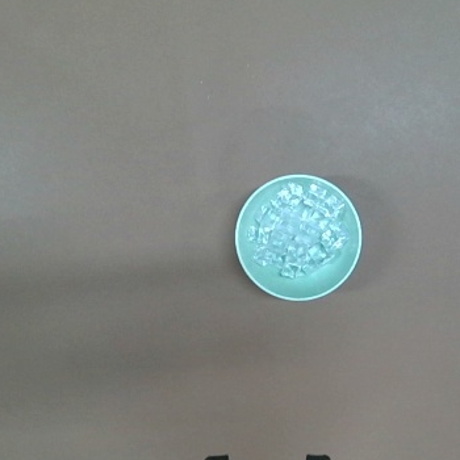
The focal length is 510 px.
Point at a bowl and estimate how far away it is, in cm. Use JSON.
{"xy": [318, 283], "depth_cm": 56.7}
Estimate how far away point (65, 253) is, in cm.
60.0
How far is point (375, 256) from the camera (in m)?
0.591
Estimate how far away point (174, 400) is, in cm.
64.0
